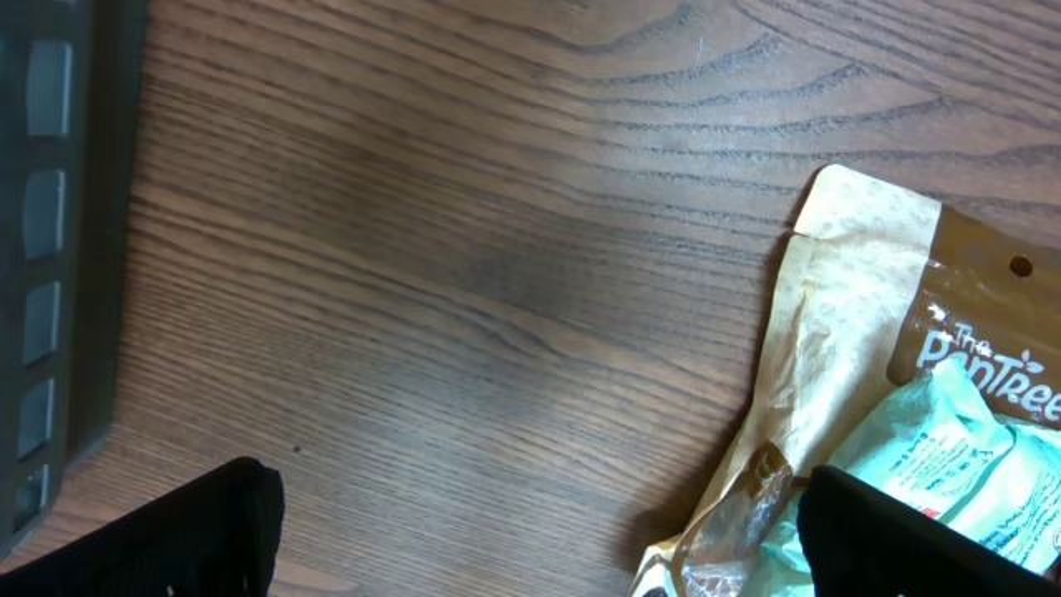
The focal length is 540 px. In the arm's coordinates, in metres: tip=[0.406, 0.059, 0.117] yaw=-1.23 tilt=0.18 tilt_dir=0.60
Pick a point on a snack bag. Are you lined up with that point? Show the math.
Snack bag: pixel (912, 289)
Going straight down, the gripper lands at: (544, 299)
Offset right in the picture ≈ 0.130 m
Offset up in the picture ≈ 0.011 m
Picture right, in the arm's axes = (cos(yaw), sin(yaw)) = (cos(-1.23), sin(-1.23)) = (0.334, -0.942)
Picture up, in the arm's axes = (-sin(yaw), cos(yaw)) = (0.942, 0.334)
Move = offset right * picture right + offset up * picture up = 0.130 * (0.334, -0.942) + 0.011 * (0.942, 0.334) = (0.054, -0.119) m
Goal = tip + move = (0.406, 0.059) + (0.054, -0.119) = (0.460, -0.060) m
Distance to move = sqrt(0.054^2 + (-0.119)^2) = 0.131 m
Lined up (within 0.02 m)? 0.131 >= 0.02, so no
